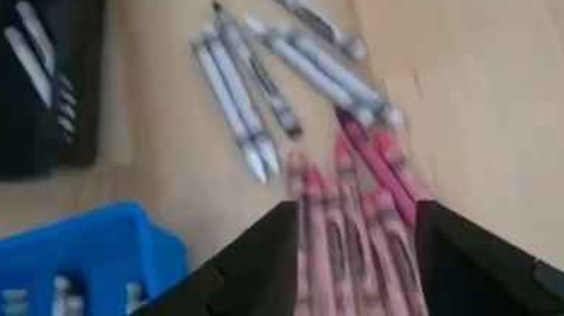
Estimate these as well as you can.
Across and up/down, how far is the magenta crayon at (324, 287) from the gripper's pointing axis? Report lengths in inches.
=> 0.3 inches to the left; 3.5 inches down
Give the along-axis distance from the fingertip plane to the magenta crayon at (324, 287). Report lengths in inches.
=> Approx. 3.5 inches
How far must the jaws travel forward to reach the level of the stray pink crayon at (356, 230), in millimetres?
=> Approx. 101 millimetres
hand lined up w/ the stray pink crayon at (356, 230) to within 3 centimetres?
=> No
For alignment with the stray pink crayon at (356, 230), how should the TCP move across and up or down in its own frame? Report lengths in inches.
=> 0.3 inches to the right; 2.6 inches down
